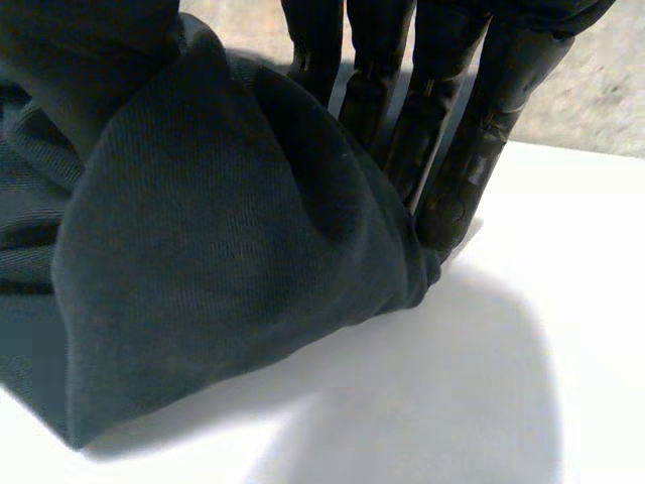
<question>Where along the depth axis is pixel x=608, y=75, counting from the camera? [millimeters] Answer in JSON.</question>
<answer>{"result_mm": 472}</answer>
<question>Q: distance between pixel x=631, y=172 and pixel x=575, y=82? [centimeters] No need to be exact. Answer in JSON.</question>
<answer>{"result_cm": 18}</answer>
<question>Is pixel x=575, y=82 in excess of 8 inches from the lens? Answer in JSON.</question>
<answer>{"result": true}</answer>
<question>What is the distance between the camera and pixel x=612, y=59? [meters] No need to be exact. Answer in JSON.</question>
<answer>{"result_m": 0.47}</answer>
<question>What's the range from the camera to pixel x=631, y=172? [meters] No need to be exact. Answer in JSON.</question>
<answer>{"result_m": 0.37}</answer>
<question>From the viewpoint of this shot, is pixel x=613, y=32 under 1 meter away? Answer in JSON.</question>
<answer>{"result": true}</answer>
